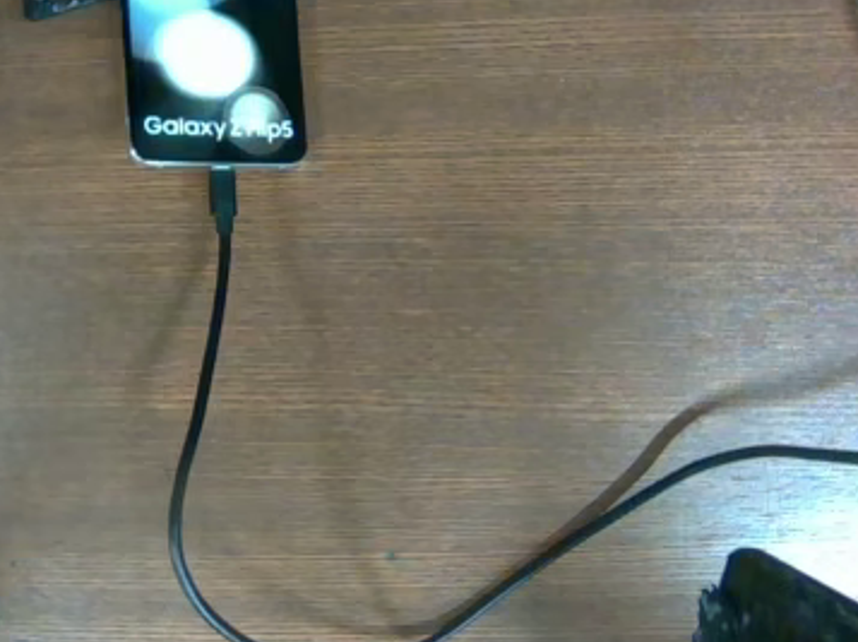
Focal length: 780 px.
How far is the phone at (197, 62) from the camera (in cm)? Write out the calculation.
Real size ~ 7.2 cm
Edge pixels: (127, 68), (299, 55)
Size in the image = sqrt((299 - 127)**2 + (68 - 55)**2) = 172 px
Distance = focal length * real size / size in the image = 780 * 7.2 / 172 = 32.7 cm
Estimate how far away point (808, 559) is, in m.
0.305
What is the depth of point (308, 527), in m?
0.322
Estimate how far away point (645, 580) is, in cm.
31.0
